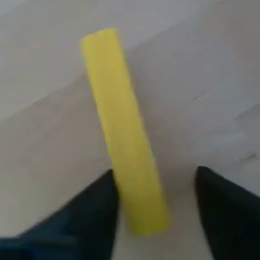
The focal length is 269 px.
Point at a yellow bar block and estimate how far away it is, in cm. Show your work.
Pixel: (122, 134)
Opposite edges: (104, 137), (145, 126)
Span in pixels = sqrt((145 - 104)^2 + (137 - 126)^2) = 42 px
Real span ≈ 1.4 cm
Depth = focal length * real span / span in pixels = 269 * 1.4 / 42 = 9.0 cm
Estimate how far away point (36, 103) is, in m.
0.10
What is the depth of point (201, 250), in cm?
10.3
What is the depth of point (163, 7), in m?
0.11
